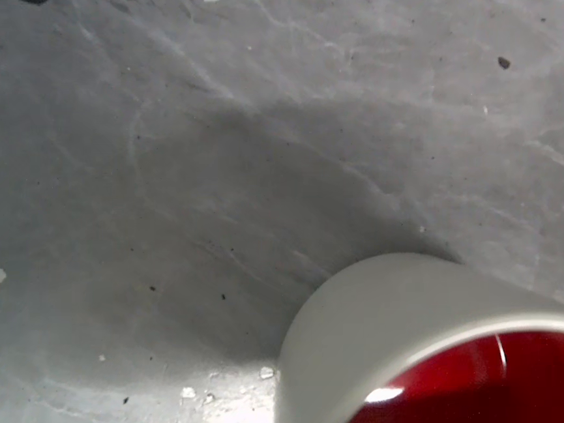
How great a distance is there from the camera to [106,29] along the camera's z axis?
0.143m

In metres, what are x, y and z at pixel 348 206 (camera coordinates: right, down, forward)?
(0.022, -0.001, 0.145)

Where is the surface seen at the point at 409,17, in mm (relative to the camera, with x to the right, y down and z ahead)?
(41, -57, 142)

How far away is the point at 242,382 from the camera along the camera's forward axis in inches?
5.81

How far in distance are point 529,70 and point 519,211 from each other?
0.143 feet

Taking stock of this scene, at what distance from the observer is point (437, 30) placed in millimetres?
142

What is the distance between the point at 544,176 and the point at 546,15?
0.048 metres

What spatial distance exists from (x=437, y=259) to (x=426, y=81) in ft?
0.178

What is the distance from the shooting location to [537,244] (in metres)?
0.145

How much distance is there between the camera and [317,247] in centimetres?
14.6

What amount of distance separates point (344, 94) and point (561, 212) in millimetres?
85

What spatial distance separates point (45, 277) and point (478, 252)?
0.144 meters

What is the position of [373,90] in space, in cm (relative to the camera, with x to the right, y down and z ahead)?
(3.0, -3.6, 14.3)

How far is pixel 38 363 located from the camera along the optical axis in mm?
148

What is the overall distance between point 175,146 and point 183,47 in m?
0.028

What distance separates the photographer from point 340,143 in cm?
14.4

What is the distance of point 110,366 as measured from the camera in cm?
14.8

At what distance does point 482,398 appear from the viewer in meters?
0.136
